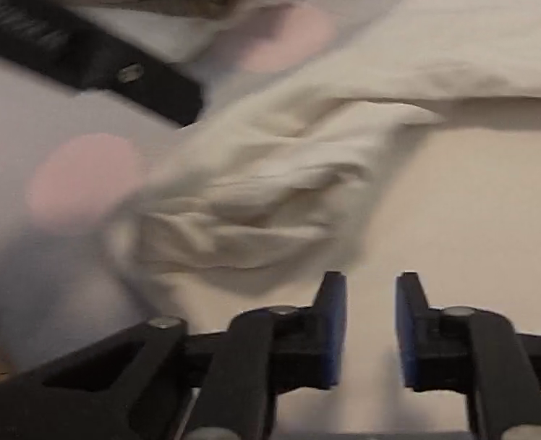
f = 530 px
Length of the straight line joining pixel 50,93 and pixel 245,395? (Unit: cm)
Roughly 32.6 cm

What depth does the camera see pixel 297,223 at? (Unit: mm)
Roughly 196 mm

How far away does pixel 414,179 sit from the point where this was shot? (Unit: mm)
Roughly 246 mm

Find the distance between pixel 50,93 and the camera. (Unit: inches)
Roughly 13.5 in

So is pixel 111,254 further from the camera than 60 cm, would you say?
Nope

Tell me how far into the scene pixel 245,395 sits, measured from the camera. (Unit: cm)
Roughly 7.3 cm

